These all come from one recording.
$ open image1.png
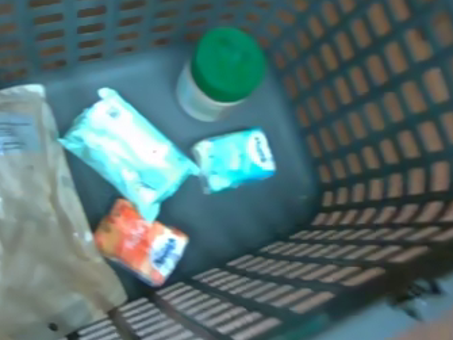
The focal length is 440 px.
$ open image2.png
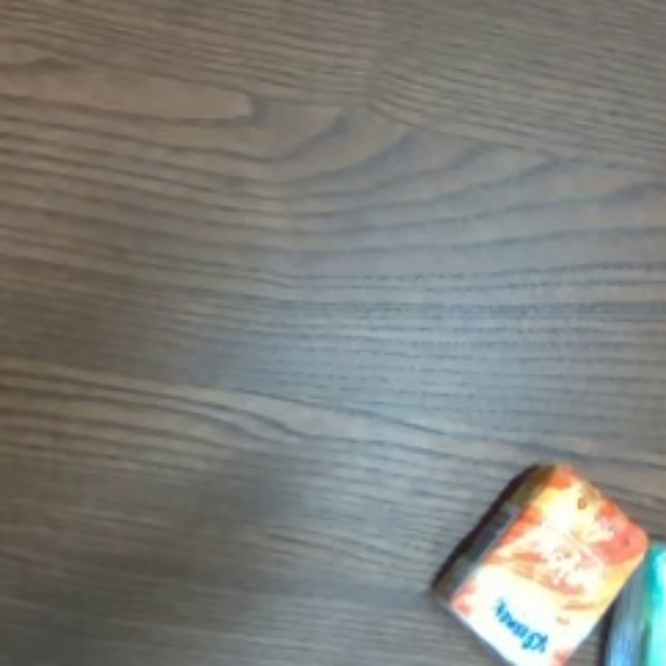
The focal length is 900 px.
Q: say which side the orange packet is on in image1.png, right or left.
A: Left.
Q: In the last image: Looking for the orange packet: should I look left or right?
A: Right.
